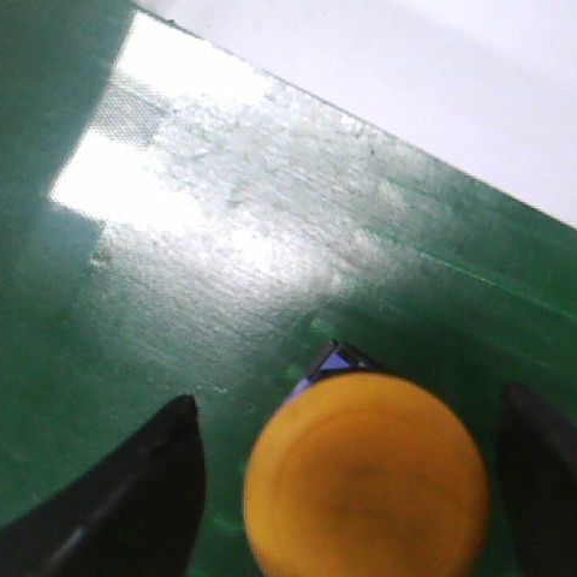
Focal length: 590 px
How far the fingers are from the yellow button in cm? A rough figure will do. 2 cm
